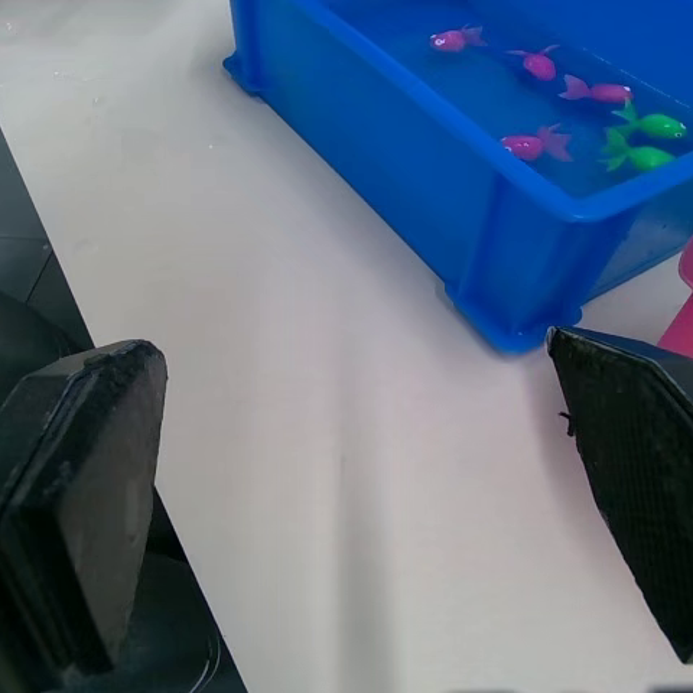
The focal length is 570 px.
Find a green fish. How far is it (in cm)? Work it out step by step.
Pixel: (638, 155)
Edges: (604, 150), (661, 150)
Apparent size = 661 - 604 = 57 px
Real size ≈ 2.9 cm
Depth = focal length · real size / apparent size = 570 · 2.9 / 57 = 29.0 cm
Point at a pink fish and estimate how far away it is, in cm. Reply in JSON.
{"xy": [542, 140], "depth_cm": 30.5}
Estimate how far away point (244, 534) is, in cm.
19.9
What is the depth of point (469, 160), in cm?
21.6
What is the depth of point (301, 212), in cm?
29.6
